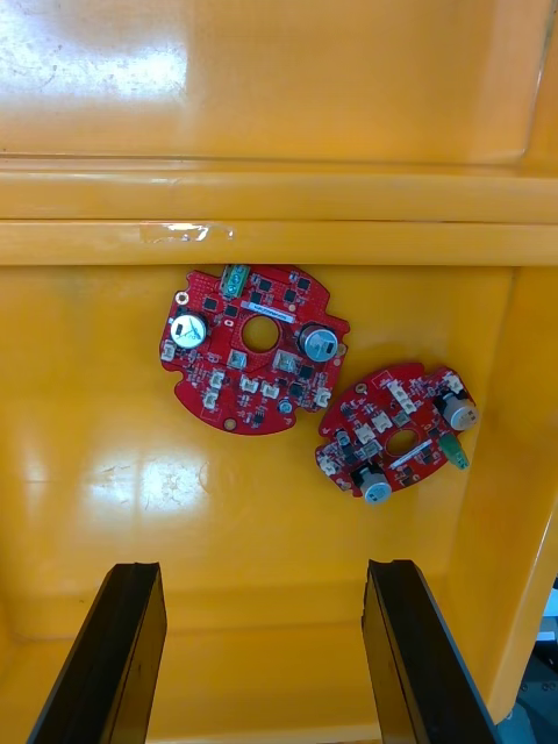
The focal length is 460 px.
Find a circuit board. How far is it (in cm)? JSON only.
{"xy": [202, 331], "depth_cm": 21.3}
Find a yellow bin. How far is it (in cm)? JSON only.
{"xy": [409, 251], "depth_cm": 16.2}
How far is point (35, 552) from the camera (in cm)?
28.5
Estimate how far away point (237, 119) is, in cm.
19.9
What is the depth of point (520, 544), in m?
0.24
